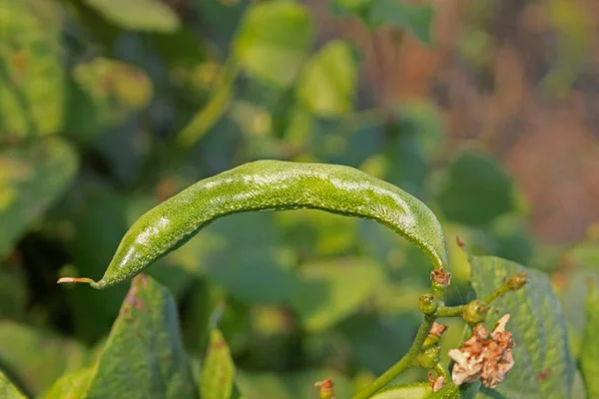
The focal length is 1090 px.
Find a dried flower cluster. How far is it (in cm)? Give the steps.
Pixel: (484, 356)
Endpoints: (455, 384), (508, 331)
Size in pixels = sqrt((508 - 455)^2 + (384 - 331)^2) = 75 px
Real size: about 1.3 cm
Distance = focal length * real size / size in pixels = 1090 * 1.3 / 75 = 18.9 cm
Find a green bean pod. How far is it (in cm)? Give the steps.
Pixel: (271, 197)
Endpoints: (61, 280), (417, 199)
Size in pixels = sqrt((417 - 61)^2 + (280 - 199)^2) = 365 px
Real size: about 6.7 cm
Distance = focal length * real size / size in pixels = 1090 * 6.7 / 365 = 20.0 cm
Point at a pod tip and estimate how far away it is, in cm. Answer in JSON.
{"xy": [75, 280], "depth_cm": 19.4}
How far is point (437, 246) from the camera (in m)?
0.196
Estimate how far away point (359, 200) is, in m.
0.198
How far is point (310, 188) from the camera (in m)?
0.200
